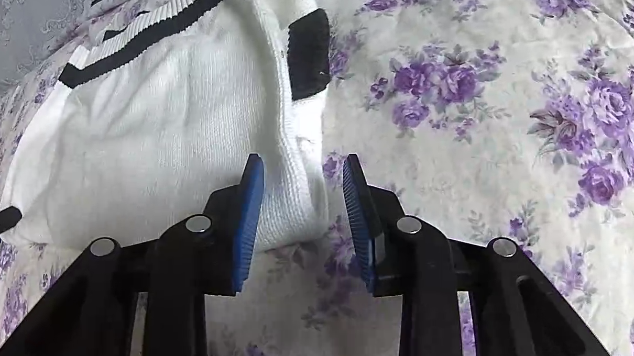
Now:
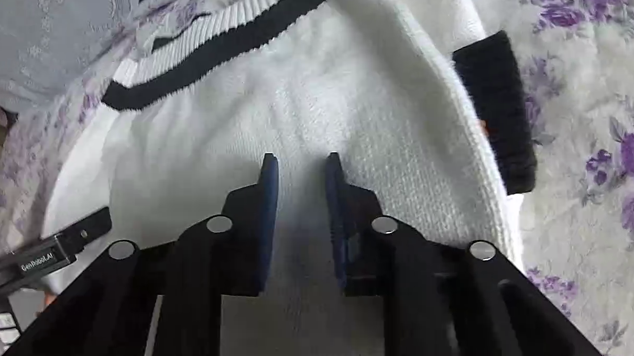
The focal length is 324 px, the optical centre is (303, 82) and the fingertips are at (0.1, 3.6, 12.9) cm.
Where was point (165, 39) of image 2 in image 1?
[113, 32]
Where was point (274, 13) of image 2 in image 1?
[190, 9]
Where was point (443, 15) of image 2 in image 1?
[290, 7]
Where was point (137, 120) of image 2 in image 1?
[85, 92]
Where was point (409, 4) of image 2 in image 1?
[271, 2]
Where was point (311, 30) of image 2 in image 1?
[211, 21]
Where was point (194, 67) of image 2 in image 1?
[132, 50]
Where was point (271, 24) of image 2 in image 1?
[188, 17]
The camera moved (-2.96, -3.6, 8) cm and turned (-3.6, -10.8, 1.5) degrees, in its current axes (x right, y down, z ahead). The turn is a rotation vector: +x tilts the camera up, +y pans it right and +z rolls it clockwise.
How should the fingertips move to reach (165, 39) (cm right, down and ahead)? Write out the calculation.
Match in image 1: (113, 32)
Lens distortion: too large to triangulate
Depth by eye: about 28.6 cm
Right of the camera: about -13.1 cm
Down from the camera: about -4.1 cm
Offset = (right, down, depth) - fingertips = (-13.1, -4.1, 28.6) - (0.1, 3.6, 12.9) = (-13.2, -7.7, 15.7) cm
Between the fingers? no
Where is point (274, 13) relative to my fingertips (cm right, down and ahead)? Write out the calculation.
Match in image 1: (190, 9)
Lens distortion: too large to triangulate
Depth by eye: about 19.4 cm
Right of the camera = (x - centre x) * depth / focal length = (274 - 303) * 19.4 / 324 = -1.7 cm
Down from the camera = (y - centre y) * depth / focal length = (13 - 82) * 19.4 / 324 = -4.1 cm
Offset = (right, down, depth) - fingertips = (-1.7, -4.1, 19.4) - (0.1, 3.6, 12.9) = (-1.8, -7.7, 6.5) cm
Between the fingers? no
